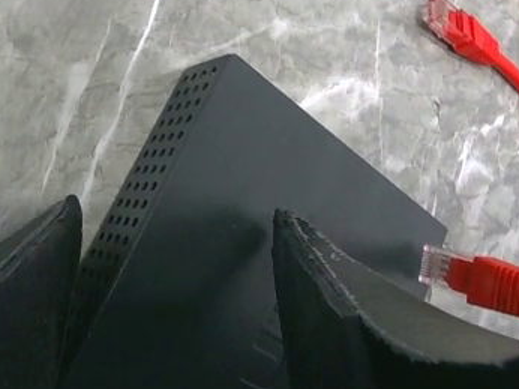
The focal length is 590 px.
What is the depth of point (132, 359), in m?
0.14
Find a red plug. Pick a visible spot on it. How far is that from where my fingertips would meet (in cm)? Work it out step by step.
Where the fingertips would meet: at (177, 219), depth ≈ 14.9 cm
Red plug: at (453, 26), depth ≈ 23.1 cm
Ahead = object depth − fingertip depth = 23.1 − 14.9 = 8.2 cm
Right of the fingertips ≈ 10.6 cm
Down from the fingertips ≈ -6.6 cm
Distance = √(ahead² + right² + down²) = √(8.2² + 10.6² + (-6.6)²) = 14.9 cm
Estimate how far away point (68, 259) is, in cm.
13.5
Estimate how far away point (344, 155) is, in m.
0.17
